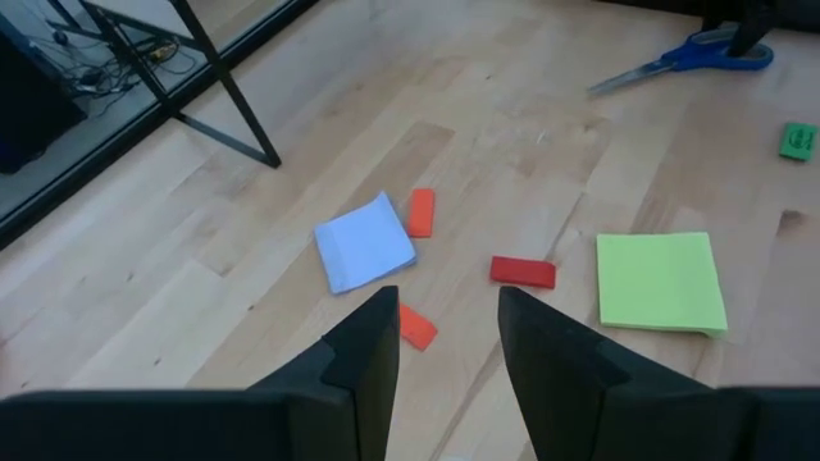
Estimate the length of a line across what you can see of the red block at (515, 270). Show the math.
Actual size ≈ 4.9 cm
Endpoints: (490, 267), (555, 276)
Size in the image = √((555 - 490)² + (276 - 267)²) = 66 px
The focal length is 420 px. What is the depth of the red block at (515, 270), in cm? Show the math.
Distance from the camera = focal length × actual size / size in the image = 420 × 4.9 / 66 = 31.2 cm
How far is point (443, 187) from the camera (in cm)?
39.1
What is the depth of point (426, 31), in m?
0.547
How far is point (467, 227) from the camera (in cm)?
36.1
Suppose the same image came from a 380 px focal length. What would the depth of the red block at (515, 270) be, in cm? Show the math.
Distance from the camera = focal length × actual size / size in the image = 380 × 4.9 / 66 = 28.2 cm
